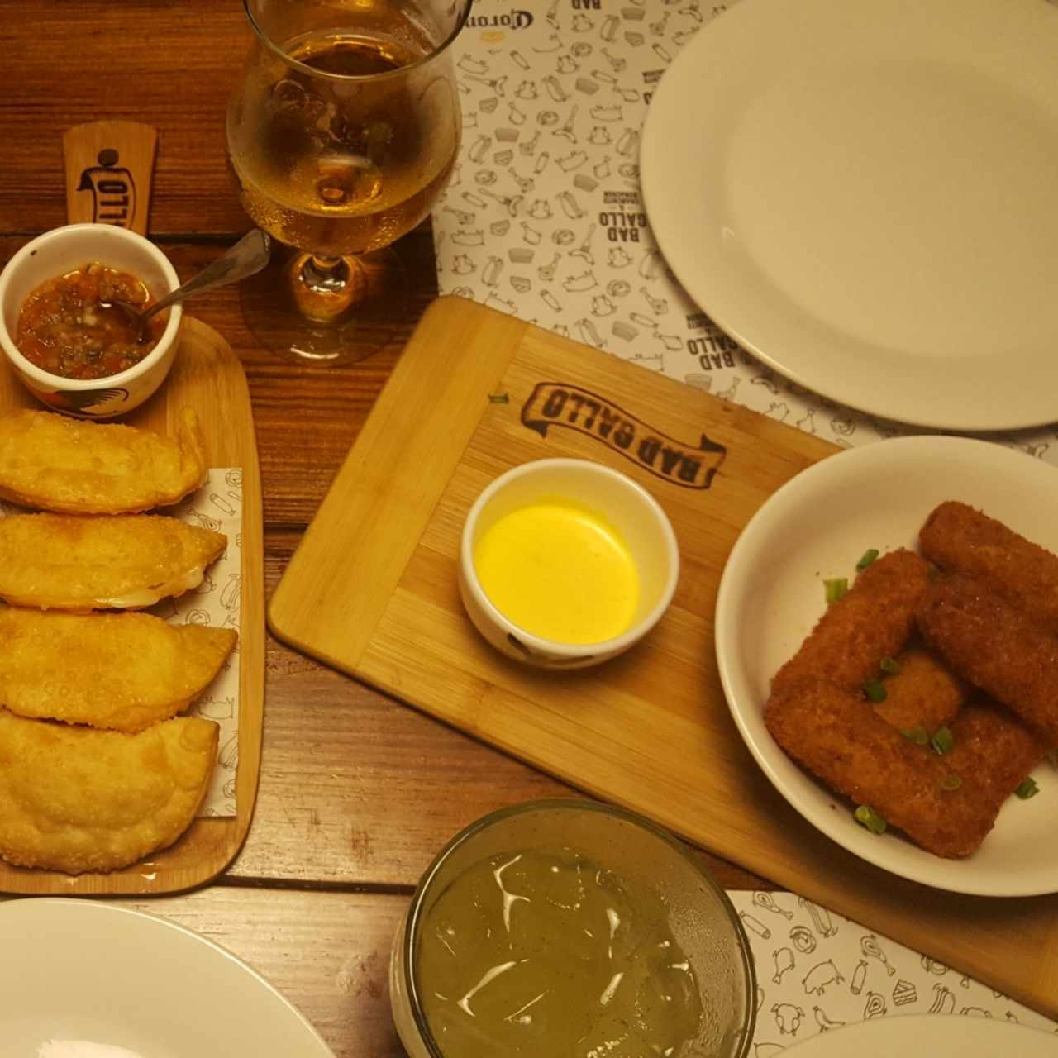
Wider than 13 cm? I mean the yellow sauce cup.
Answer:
No
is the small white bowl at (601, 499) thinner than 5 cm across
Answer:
No
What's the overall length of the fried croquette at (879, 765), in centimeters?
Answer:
It's 8.8 cm long.
